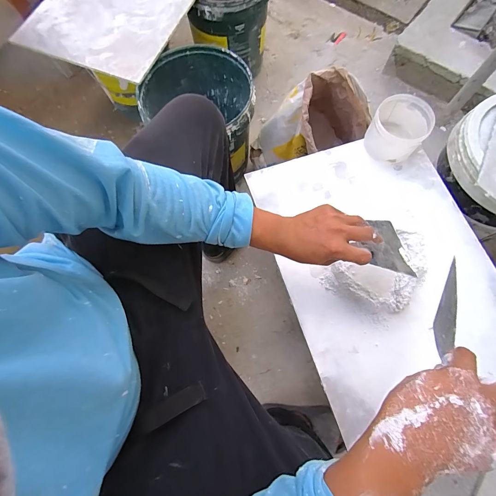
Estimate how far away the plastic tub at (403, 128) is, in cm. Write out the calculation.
Opposite edges: (417, 97), (382, 162)
True size ≈ 16.1 cm
Size in pixels = √((417 − 382)² + (162 − 97)²) = 74 px
Focal length ≈ 290 px
Distance = focal length × true size / size in pixels = 290 × 16.1 / 74 = 63.1 cm
